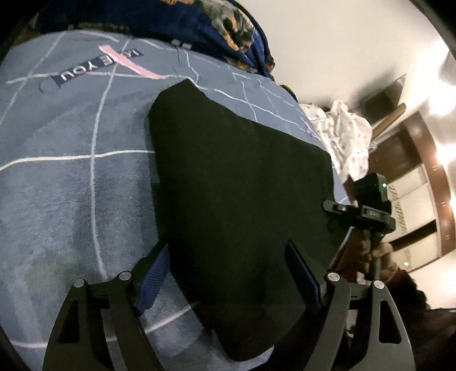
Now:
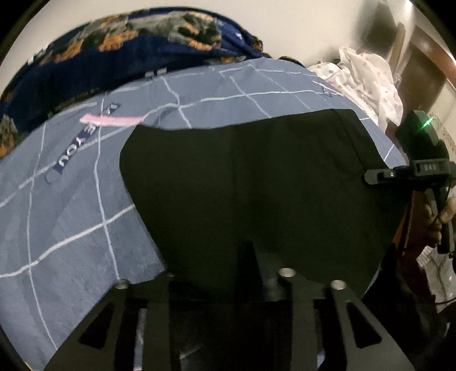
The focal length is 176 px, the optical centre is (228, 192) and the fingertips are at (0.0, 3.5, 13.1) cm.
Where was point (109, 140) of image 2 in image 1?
[122, 80]
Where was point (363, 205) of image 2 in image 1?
[317, 222]
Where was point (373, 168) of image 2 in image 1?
[331, 200]
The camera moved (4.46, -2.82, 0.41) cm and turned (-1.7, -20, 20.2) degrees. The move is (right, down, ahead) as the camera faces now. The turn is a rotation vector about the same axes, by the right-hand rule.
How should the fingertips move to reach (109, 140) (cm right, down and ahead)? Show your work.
Same point in image 1: (122, 80)
Lens distortion: too large to triangulate
Depth ~ 17.2 cm
Right of the camera ~ -14.6 cm
Down from the camera ~ -6.4 cm
From the fingertips = (right, down, depth) - fingertips = (-14.6, -6.4, 17.2) - (0.0, 3.5, 13.1) = (-14.6, -9.9, 4.1) cm
Between the fingers? no
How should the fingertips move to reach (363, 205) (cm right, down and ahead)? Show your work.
Same point in image 1: (317, 222)
Lens distortion: too large to triangulate
Depth ~ 14.2 cm
Right of the camera ~ 14.0 cm
Down from the camera ~ 1.3 cm
From the fingertips = (right, down, depth) - fingertips = (14.0, 1.3, 14.2) - (0.0, 3.5, 13.1) = (14.0, -2.2, 1.1) cm
Between the fingers? no
